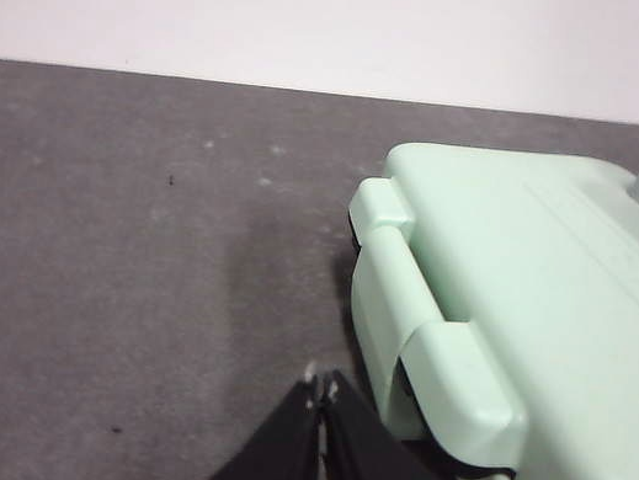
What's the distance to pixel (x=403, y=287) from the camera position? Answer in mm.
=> Close to 240 millimetres.
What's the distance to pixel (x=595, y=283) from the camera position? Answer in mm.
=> Close to 233 millimetres.
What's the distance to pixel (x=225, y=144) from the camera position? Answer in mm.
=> Close to 528 millimetres.
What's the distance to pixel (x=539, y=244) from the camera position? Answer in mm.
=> Close to 256 millimetres.
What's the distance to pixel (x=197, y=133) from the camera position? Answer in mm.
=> Close to 541 millimetres.
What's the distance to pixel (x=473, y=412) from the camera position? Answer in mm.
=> Close to 176 millimetres.
